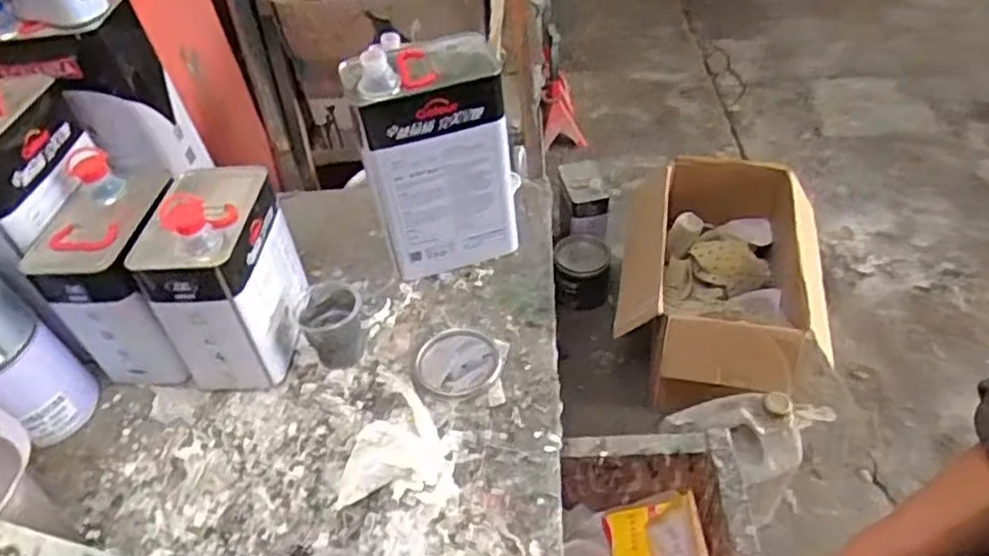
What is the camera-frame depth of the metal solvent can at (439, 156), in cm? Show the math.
Opposite edges: (392, 32), (457, 269)
Physical size parallel to the image plane ~ 29.3 cm
Apparent size = sqrt((457 - 392)**2 + (269 - 32)**2) = 246 px
Focal length ~ 700 px
Depth = focal length * physical size / apparent size = 700 * 29.3 / 246 = 83.4 cm
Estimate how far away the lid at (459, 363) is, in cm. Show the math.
Opposite edges: (413, 363), (503, 363)
Physical size parallel to the image plane ~ 10.2 cm
Apparent size = 503 - 413 = 90 px
Depth = focal length * physical size / apparent size = 700 * 10.2 / 90 = 79.3 cm
